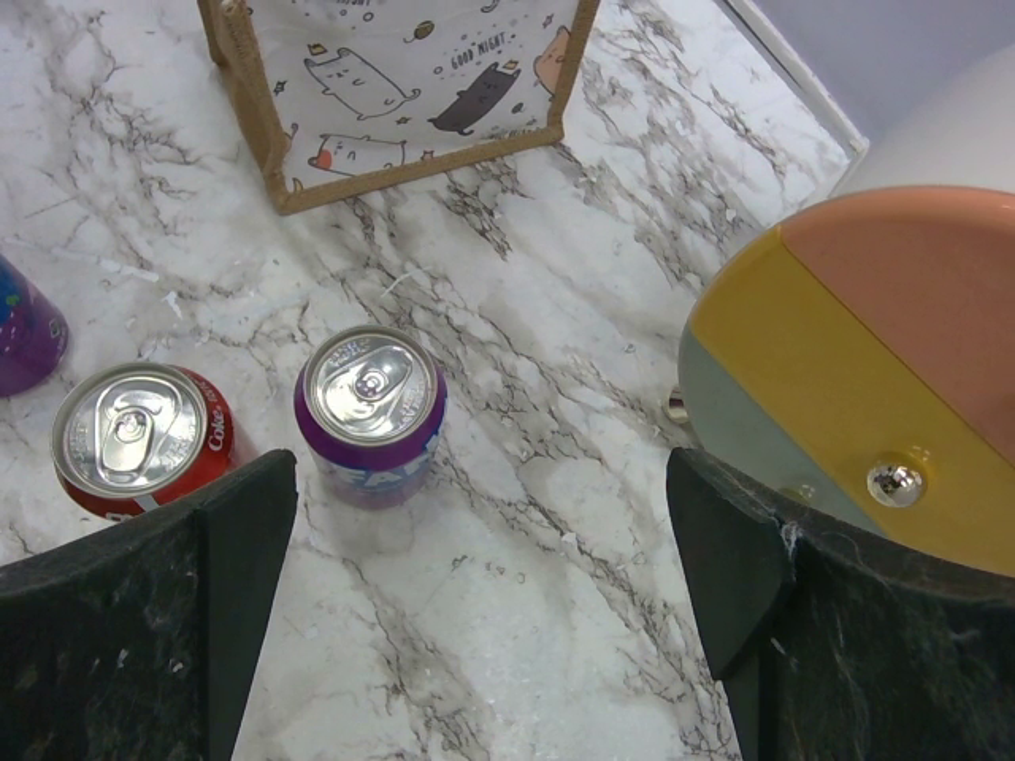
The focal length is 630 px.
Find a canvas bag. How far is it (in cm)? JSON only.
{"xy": [357, 95], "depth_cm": 35.1}
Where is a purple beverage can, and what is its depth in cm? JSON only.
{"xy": [371, 389], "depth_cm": 25.6}
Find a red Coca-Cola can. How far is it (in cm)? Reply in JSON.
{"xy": [143, 435], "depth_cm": 23.3}
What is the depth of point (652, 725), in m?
0.335
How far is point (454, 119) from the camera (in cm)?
40.6
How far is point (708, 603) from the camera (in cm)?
12.1
